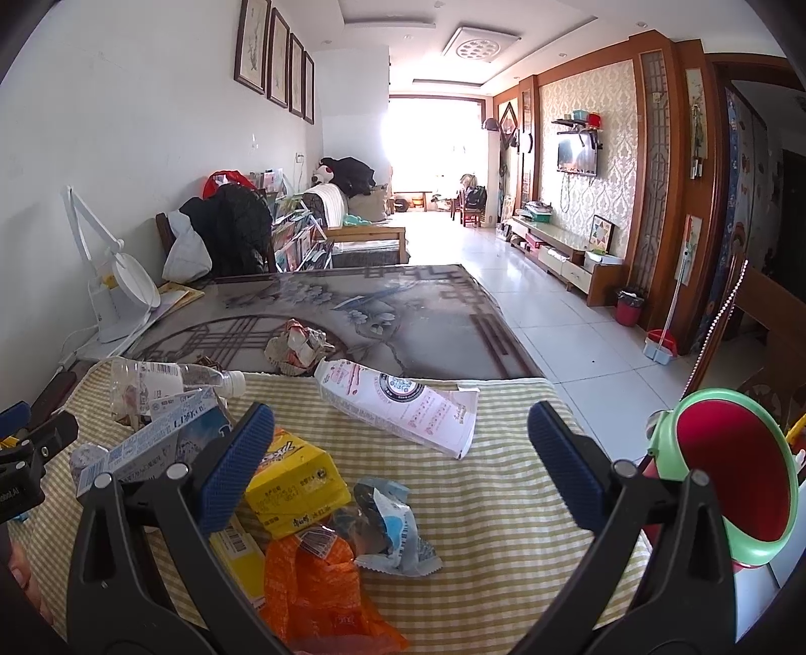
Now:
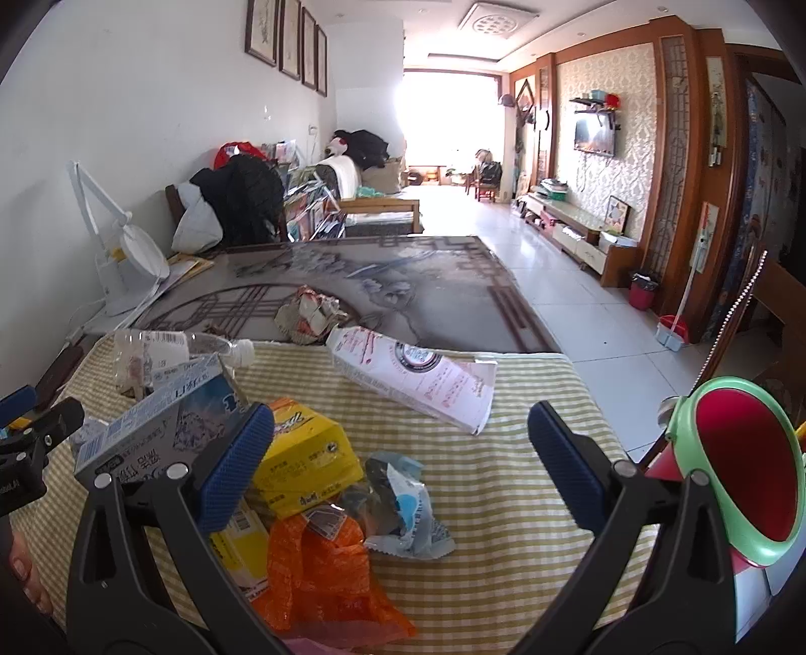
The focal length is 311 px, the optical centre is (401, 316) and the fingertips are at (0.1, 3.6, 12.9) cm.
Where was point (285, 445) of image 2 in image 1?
[278, 472]
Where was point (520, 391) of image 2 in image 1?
[502, 416]
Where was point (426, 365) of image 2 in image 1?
[410, 395]
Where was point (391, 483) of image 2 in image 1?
[378, 506]
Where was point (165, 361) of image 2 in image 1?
[161, 391]
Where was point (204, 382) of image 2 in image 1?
[200, 414]
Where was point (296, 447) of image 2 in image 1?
[288, 473]
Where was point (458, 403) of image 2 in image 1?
[441, 430]
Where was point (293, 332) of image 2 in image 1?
[283, 364]
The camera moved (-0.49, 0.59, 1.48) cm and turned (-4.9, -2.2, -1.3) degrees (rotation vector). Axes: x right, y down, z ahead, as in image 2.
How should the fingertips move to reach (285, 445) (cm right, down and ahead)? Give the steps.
Match in image 1: (278, 472)
Lens distortion: too large to triangulate
Depth ≈ 13.9 cm
Right of the camera ≈ -5.8 cm
Down from the camera ≈ 6.5 cm
From the fingertips = (right, down, depth) - fingertips = (-5.8, 6.5, 13.9) - (0.1, 3.6, 12.9) = (-5.9, 2.9, 1.0) cm
Is that point where the fingertips would close? no
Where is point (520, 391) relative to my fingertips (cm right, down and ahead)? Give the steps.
Match in image 1: (502, 416)
Lens distortion: small
Corrected for the turn = (502, 416) rotated by (4.9, 2.2, 1.3) degrees = (511, 391)
Disparity in x = 511 - 520 = -9 px, too small to triangulate
Depth ≈ 30.0 cm
Right of the camera ≈ 12.4 cm
Down from the camera ≈ 7.8 cm
From the fingertips = (right, down, depth) - fingertips = (12.4, 7.8, 30.0) - (0.1, 3.6, 12.9) = (12.3, 4.2, 17.1) cm
Is that point where the fingertips would close? no
